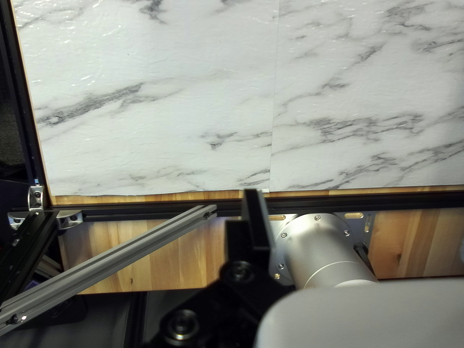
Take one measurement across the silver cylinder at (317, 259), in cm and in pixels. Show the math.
Actual span ≈ 9.2 cm
Endpoints: (290, 275), (350, 242)
Span in the image = √((350 - 290)² + (275 - 242)²) = 68 px
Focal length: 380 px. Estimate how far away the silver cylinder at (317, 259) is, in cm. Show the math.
Depth = focal length · actual span / span in the image = 380 · 9.2 / 68 = 51.4 cm
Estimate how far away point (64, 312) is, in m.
0.87
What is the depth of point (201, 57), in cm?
46.9
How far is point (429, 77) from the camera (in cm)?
49.9
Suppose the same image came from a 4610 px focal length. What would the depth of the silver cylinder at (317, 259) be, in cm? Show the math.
Depth = focal length · actual span / span in the image = 4610 · 9.2 / 68 = 623.7 cm
